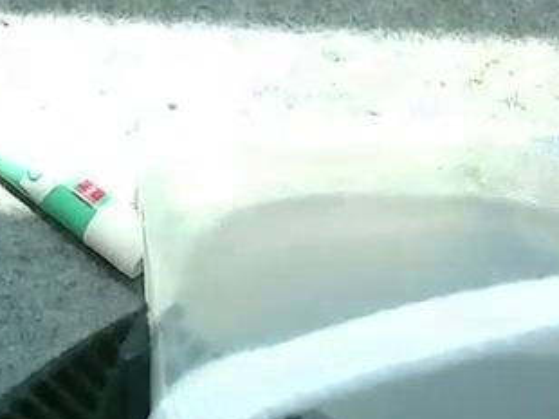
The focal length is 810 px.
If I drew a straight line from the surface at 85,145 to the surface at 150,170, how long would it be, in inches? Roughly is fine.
1 in

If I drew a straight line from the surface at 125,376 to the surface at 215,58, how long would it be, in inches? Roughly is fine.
8 in

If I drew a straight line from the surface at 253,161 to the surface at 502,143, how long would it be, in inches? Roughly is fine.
3 in

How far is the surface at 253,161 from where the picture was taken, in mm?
294 mm

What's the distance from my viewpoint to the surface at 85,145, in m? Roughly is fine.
0.29 m

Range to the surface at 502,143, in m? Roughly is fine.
0.30 m

